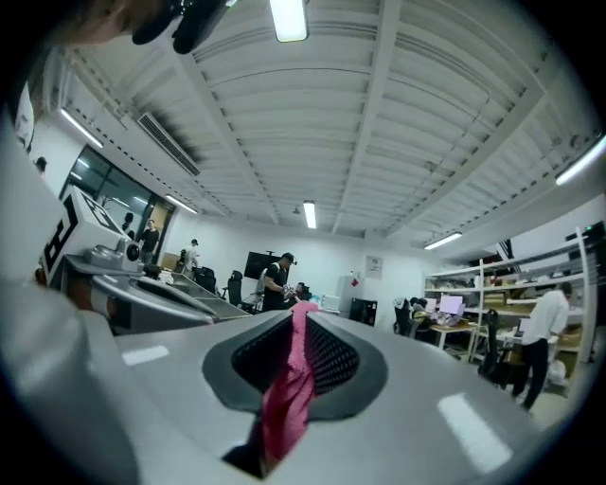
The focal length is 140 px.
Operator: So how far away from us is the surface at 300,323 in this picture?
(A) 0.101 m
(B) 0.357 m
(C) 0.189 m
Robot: A
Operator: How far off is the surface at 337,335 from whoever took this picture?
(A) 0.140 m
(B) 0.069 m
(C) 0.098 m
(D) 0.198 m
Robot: B
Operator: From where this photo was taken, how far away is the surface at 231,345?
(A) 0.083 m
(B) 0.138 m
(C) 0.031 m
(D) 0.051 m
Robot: D
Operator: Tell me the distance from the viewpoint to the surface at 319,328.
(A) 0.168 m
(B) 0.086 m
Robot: B
